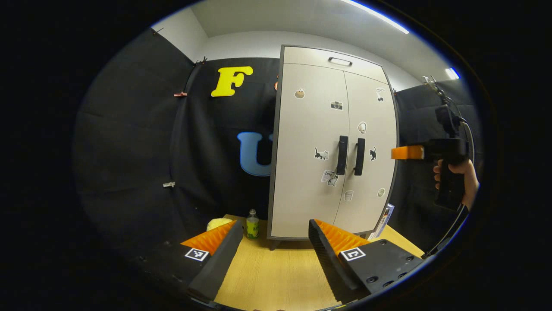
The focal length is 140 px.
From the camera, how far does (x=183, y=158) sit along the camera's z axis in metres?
0.813

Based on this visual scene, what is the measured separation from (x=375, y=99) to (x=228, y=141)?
884 millimetres

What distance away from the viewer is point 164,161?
680 mm

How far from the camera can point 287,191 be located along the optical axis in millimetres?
482

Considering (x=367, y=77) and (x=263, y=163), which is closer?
(x=367, y=77)

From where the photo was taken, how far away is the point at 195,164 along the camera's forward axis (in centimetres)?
85.3

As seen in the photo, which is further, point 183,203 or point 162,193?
point 183,203

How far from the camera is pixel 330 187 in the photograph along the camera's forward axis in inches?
18.57

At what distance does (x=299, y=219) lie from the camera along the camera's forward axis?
1.614 feet

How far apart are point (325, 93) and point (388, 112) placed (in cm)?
32.3

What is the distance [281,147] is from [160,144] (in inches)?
29.75

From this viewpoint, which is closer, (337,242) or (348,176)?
(337,242)

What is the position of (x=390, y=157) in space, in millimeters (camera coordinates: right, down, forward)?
(498, 1, 438)

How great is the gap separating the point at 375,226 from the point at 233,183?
0.915 m

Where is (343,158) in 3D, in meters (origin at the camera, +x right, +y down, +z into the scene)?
(0.231, 0.004, 0.424)

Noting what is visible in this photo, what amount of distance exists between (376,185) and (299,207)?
13.32 inches

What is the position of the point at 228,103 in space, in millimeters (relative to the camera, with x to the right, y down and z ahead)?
(-318, -422, 851)

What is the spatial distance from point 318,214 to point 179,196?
37.29 inches

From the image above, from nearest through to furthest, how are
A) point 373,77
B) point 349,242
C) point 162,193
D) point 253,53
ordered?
point 349,242 → point 373,77 → point 162,193 → point 253,53

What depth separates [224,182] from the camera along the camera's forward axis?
0.899 m

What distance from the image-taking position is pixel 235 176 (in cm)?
90.2

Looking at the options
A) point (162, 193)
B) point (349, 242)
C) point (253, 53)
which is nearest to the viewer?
point (349, 242)

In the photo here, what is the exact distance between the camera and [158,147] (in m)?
0.619
